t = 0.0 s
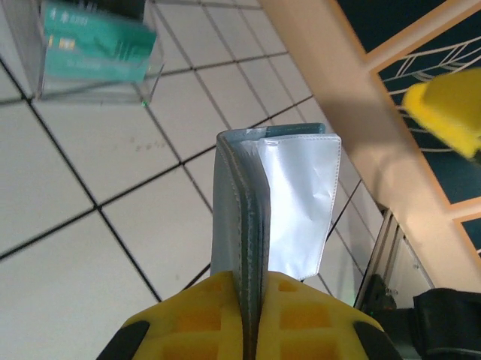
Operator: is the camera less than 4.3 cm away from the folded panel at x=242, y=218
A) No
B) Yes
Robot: A) No
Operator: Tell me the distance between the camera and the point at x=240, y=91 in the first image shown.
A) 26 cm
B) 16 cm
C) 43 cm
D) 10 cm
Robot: C) 43 cm
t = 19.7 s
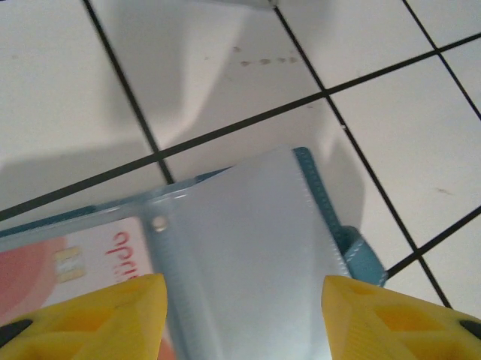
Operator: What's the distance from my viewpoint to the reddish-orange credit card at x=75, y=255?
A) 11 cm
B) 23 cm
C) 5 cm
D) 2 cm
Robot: A) 11 cm
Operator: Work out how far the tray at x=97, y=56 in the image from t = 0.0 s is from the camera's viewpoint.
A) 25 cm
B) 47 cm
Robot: A) 25 cm
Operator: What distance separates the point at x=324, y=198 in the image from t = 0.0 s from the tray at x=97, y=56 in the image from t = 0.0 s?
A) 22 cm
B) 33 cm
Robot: A) 22 cm
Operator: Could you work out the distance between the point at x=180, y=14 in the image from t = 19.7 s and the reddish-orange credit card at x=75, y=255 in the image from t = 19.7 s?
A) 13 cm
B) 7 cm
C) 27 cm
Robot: A) 13 cm
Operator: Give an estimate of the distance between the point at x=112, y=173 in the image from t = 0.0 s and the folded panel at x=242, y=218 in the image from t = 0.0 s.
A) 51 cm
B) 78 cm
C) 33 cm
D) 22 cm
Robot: D) 22 cm
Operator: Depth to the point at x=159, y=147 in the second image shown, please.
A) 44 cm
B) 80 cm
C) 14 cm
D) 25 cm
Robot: C) 14 cm
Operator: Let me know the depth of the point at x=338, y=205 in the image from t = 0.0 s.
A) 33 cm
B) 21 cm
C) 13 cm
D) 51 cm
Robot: D) 51 cm
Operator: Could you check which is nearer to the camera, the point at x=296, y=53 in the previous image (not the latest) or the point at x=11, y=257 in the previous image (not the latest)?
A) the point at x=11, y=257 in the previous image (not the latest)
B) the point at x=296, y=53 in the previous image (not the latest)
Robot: A) the point at x=11, y=257 in the previous image (not the latest)
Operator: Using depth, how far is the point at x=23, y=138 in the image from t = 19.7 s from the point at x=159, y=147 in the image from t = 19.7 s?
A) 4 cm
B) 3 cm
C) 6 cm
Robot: C) 6 cm
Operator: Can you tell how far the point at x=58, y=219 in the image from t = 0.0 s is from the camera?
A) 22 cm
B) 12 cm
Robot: A) 22 cm
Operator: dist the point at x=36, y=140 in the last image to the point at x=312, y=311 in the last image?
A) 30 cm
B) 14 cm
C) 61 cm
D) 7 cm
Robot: B) 14 cm
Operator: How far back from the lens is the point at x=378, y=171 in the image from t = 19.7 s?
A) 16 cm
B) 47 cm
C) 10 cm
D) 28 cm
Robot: A) 16 cm
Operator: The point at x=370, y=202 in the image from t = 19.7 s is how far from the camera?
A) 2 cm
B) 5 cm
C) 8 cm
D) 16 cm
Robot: D) 16 cm
